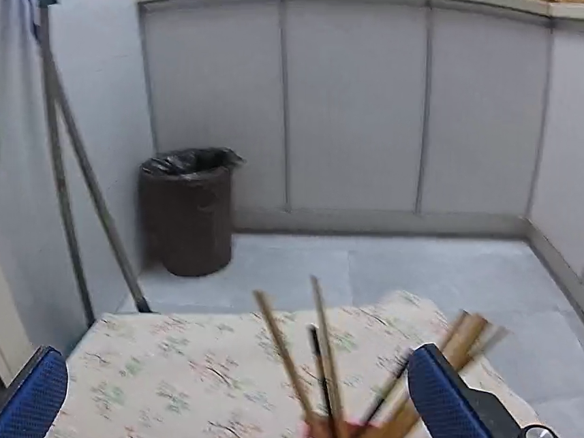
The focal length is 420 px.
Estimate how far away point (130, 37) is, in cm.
102.7
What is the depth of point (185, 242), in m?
1.11
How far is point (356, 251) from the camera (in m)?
1.22
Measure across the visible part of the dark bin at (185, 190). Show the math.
Real span ≈ 36.2 cm
Opposite edges: (190, 149), (190, 276)
Apparent span = 276 - 149 = 127 px
